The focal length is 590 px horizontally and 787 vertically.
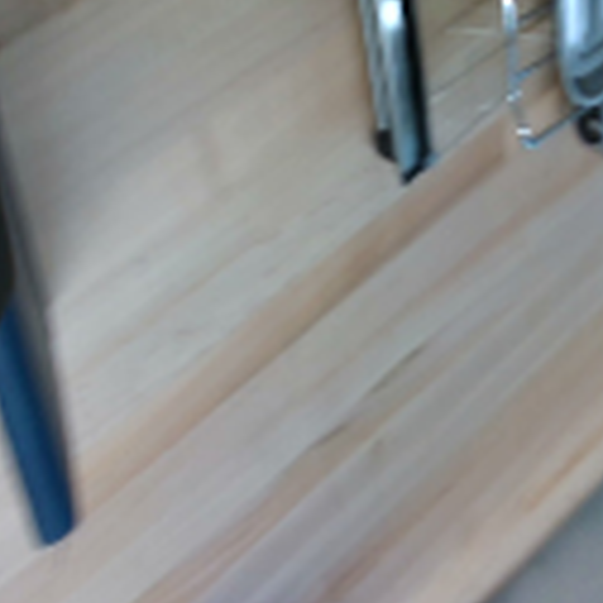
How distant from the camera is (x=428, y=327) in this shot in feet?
1.695

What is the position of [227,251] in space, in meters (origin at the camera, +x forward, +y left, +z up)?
(0.409, 0.051, 0.026)

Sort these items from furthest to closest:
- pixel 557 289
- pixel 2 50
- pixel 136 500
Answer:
1. pixel 557 289
2. pixel 136 500
3. pixel 2 50

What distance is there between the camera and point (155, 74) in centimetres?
35.5

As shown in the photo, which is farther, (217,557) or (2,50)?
(217,557)

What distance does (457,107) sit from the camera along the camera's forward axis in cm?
46.1

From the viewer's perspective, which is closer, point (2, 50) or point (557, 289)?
point (2, 50)

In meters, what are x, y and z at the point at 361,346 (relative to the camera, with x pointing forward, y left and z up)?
(0.488, -0.050, -0.028)

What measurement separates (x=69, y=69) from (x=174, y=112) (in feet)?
0.203

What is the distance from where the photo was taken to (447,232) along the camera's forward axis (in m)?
0.495

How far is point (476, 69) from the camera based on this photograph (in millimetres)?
458

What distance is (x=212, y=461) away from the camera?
453mm

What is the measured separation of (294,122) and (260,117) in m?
0.025

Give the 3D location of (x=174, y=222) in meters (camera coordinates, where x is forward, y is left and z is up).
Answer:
(0.386, 0.083, 0.039)

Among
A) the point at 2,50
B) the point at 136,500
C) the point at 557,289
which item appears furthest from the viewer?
the point at 557,289

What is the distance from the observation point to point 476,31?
448 millimetres

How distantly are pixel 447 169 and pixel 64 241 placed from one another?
0.290 metres

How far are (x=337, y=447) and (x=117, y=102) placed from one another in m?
0.278

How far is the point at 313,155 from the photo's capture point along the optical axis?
41.8 centimetres

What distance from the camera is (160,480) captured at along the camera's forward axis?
0.436 m

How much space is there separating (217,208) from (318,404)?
0.157m

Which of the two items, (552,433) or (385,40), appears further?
(552,433)

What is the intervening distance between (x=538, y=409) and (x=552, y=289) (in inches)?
4.06
